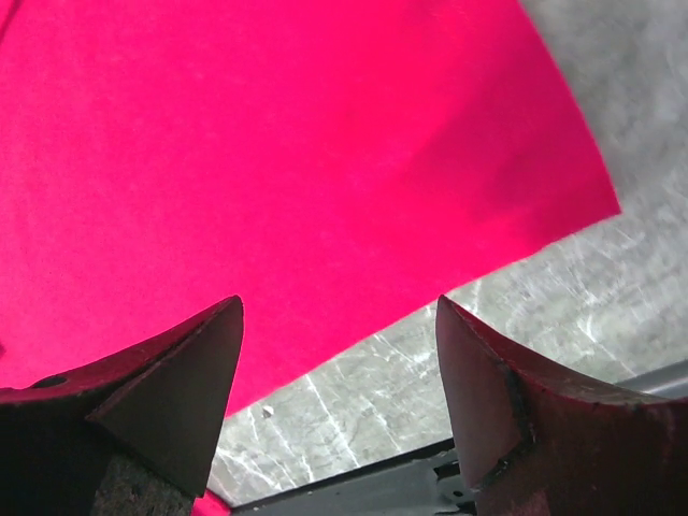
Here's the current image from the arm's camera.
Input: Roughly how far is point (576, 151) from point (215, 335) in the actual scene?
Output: 138 millimeters
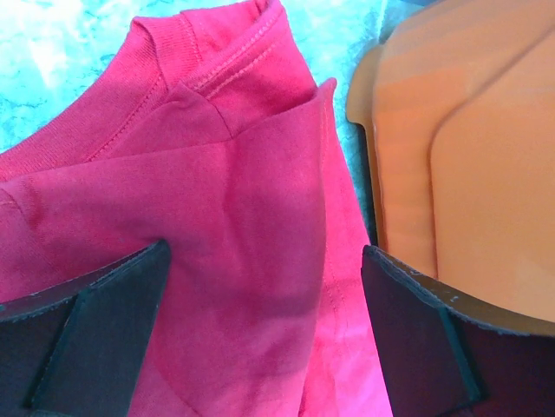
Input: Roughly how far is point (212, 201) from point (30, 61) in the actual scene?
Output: 82 millimeters
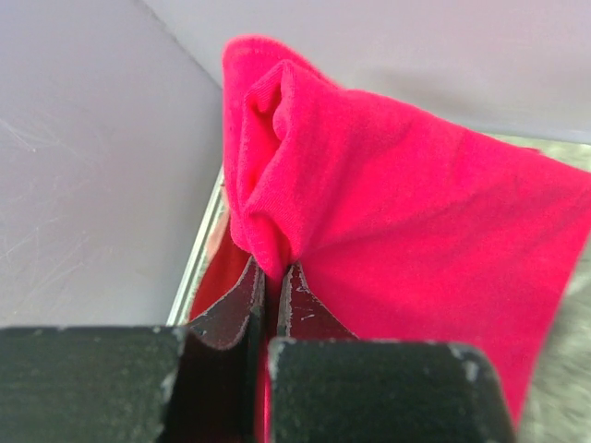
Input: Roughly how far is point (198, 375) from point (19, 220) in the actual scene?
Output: 329 millimeters
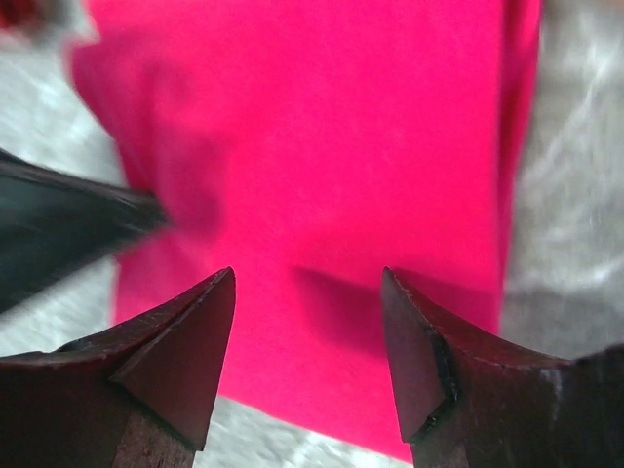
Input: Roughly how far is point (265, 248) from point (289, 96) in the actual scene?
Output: 73 millimeters
